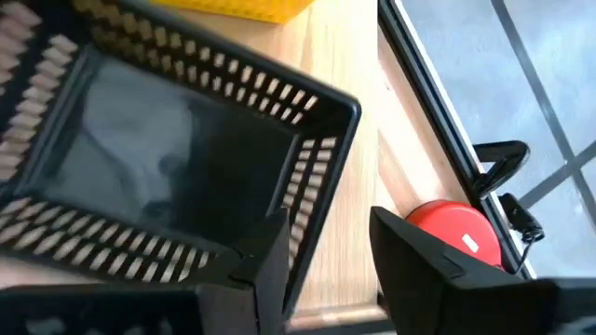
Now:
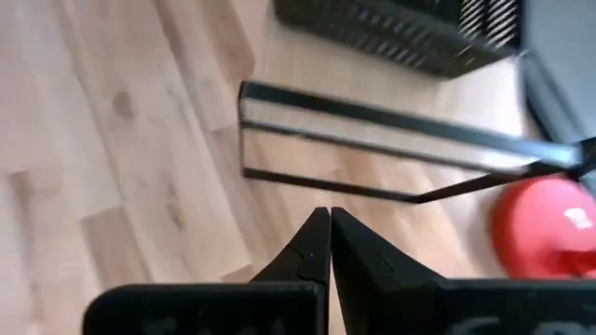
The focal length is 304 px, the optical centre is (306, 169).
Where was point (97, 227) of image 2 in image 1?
out of view
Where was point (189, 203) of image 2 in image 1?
hidden
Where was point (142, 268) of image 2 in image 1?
out of view
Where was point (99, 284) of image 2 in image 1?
out of view
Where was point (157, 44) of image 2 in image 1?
out of view
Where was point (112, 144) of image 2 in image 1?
out of view
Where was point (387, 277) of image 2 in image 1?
on the gripper
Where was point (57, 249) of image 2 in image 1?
out of view
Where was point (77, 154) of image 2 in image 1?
out of view
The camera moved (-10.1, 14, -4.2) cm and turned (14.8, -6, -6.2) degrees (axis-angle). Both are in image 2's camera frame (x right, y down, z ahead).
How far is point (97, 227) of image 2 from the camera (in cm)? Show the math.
Match in image 1: out of view, so can't triangulate
Estimated depth ≈ 28.7 cm
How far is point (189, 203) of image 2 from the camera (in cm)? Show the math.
Match in image 1: hidden, so can't triangulate
Estimated depth ≈ 30.7 cm
